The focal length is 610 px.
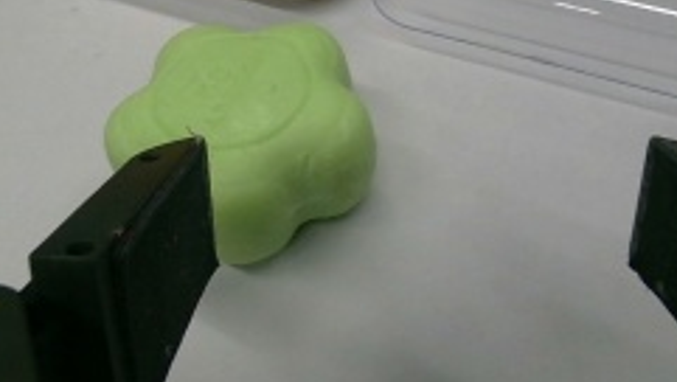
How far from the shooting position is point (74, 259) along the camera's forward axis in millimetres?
66

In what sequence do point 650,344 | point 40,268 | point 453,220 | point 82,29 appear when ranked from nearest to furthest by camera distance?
point 40,268
point 650,344
point 453,220
point 82,29

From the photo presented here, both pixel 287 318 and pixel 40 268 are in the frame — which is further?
pixel 287 318

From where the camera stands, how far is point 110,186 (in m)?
0.081

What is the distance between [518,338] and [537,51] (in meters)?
0.095

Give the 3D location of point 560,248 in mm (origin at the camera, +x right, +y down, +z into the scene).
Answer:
(56, 14, 152)

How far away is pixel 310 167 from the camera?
137 millimetres

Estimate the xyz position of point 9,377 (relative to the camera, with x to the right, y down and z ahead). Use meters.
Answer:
(-0.029, 0.017, 0.057)

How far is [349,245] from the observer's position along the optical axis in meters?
0.158

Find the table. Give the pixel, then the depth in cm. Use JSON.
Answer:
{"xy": [507, 363], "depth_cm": 13.8}

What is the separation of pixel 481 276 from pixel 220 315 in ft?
0.210

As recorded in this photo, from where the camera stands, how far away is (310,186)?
14.0 centimetres

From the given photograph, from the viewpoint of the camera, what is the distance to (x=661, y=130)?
16.8 centimetres

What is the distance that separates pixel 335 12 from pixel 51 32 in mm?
102

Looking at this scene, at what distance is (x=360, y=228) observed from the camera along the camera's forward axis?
0.527 feet

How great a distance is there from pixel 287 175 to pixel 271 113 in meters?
0.015

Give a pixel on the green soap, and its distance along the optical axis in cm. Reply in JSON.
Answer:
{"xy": [242, 136], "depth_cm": 13.6}

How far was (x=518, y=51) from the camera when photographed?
19.0 centimetres

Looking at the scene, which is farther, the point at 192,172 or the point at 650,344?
the point at 650,344
